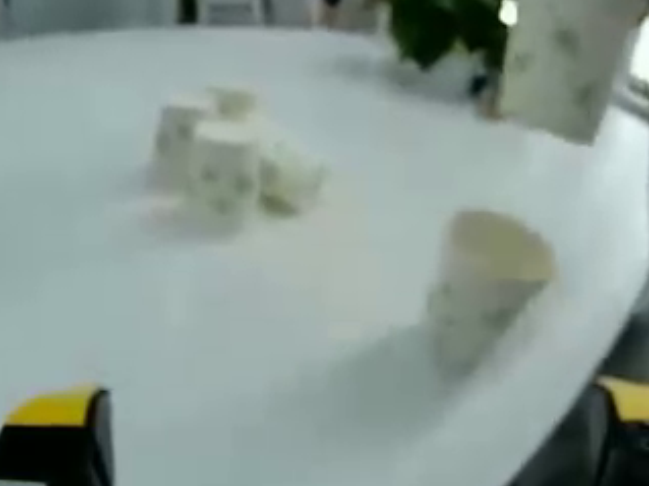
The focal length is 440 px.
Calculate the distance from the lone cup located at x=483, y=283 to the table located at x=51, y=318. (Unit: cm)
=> 26.5 cm
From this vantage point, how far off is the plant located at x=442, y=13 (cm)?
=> 76.7 cm
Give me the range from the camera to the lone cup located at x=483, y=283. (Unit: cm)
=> 22.1 cm
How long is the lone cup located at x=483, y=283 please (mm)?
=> 91 mm
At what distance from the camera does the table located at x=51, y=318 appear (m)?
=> 0.230 m
